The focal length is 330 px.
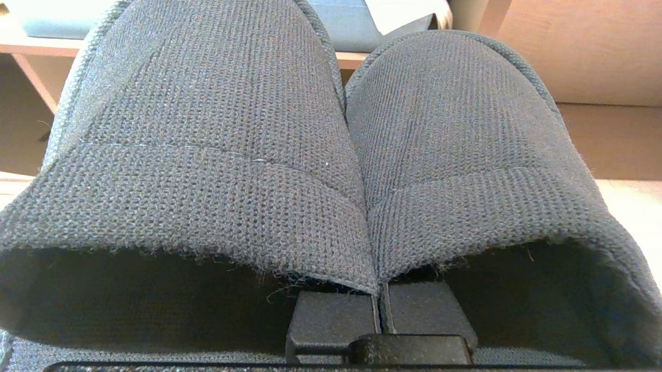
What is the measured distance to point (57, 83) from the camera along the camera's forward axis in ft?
2.089

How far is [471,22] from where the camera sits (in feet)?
1.773

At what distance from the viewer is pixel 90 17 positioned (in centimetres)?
54.7

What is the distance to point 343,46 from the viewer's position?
58.0 centimetres

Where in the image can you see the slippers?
[207,155]

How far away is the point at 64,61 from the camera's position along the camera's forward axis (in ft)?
2.105

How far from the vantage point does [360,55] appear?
57.5cm
